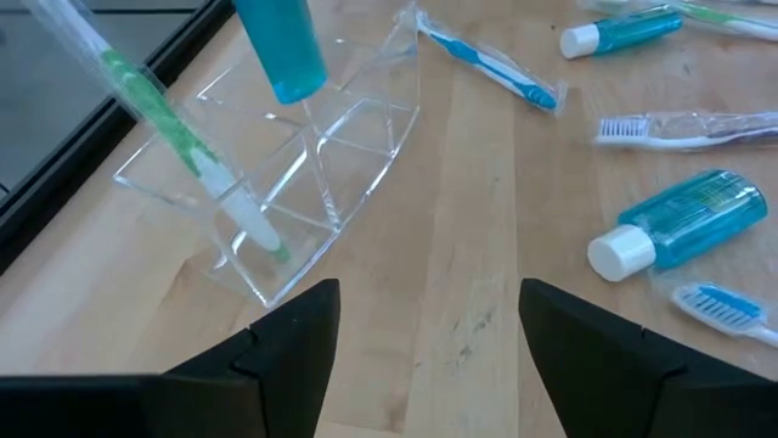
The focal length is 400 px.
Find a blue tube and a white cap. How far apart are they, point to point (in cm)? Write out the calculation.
Blue tube: at (276, 20), depth ≈ 19.4 cm
White cap: at (623, 251), depth ≈ 18.3 cm
Offset across the image ≈ 20.1 cm
Depth offset = 19.4 − 18.3 = 1.1 cm
Total distance = √(offset across the image² + depth offset²) = √(20.1² + 1.1²) = 20.1 cm
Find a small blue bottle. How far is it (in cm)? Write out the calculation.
Pixel: (706, 208)
Opposite edges: (592, 267), (754, 186)
Size in pixels = √((754 − 592)² + (267 − 186)²) = 181 px
True size ≈ 9.2 cm
Distance = focal length × true size ÷ size in pixels = 400 × 9.2 ÷ 181 = 20.3 cm
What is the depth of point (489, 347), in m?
0.182
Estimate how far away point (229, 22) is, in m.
0.417
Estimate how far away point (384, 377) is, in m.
0.179
